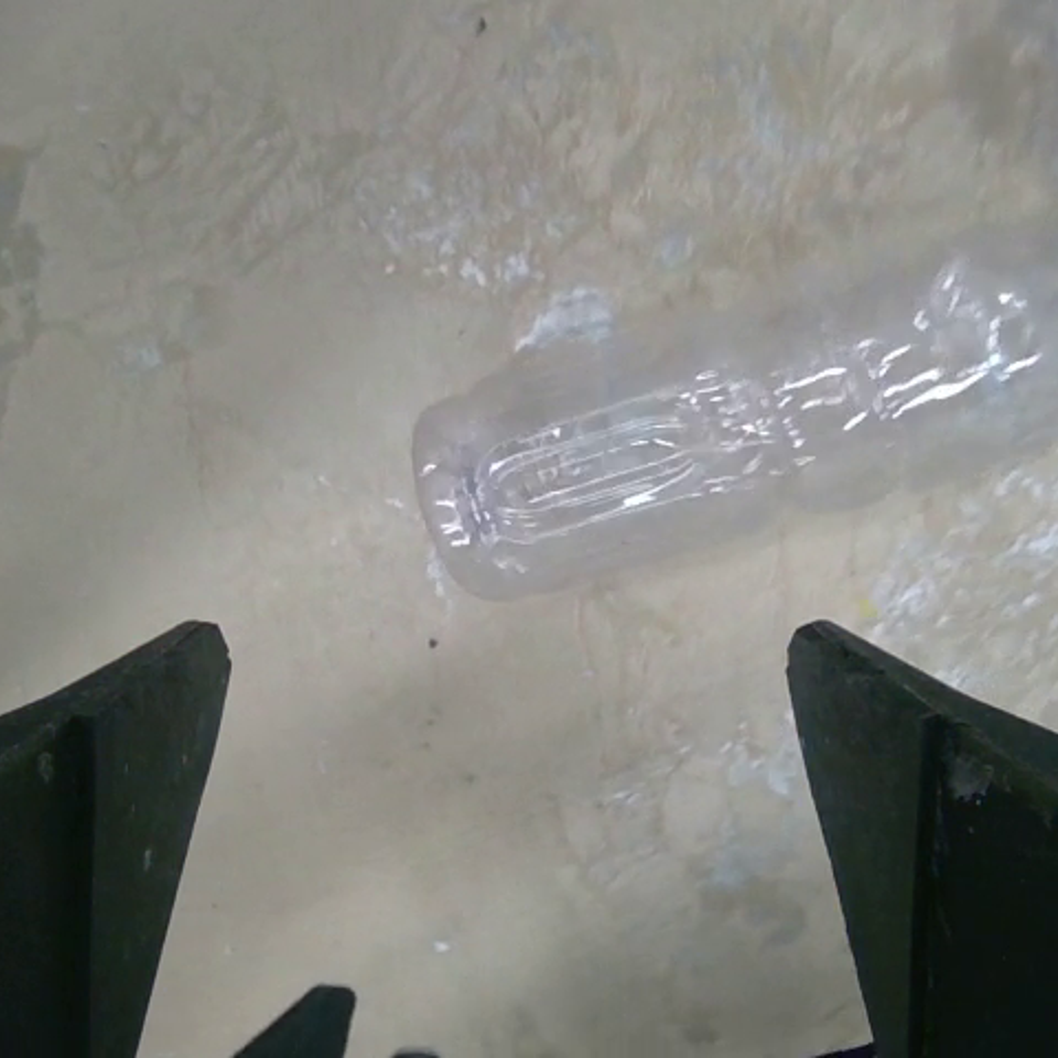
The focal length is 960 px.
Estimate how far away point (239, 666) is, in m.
0.37
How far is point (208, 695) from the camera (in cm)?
14.2
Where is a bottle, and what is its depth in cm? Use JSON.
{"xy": [871, 386], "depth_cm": 28.2}
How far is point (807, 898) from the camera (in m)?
0.34
